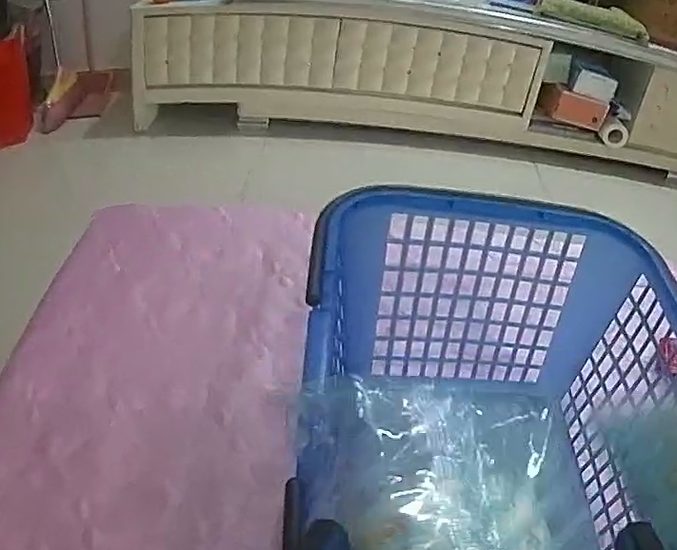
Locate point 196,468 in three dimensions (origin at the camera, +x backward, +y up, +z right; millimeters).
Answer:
(-295, -99, -79)

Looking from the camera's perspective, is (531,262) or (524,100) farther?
(524,100)

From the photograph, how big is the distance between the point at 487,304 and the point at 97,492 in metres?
0.24

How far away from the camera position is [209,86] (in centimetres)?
146.8

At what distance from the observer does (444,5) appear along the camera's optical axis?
1.31m

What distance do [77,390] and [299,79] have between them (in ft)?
4.11

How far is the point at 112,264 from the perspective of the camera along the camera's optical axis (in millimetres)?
428

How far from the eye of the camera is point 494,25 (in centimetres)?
132.5

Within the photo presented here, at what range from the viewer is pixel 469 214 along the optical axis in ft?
0.93

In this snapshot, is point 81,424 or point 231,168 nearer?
point 81,424

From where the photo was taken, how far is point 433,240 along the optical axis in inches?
11.47

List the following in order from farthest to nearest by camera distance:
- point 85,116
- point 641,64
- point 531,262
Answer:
point 85,116, point 641,64, point 531,262

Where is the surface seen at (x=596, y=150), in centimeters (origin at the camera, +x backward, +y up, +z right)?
(-150.8, 37.2, 70.0)

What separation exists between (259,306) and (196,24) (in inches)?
47.53

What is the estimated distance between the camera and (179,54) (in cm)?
140.8

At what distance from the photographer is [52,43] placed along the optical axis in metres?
1.59

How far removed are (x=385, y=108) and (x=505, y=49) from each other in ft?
1.11

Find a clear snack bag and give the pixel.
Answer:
[462, 540]
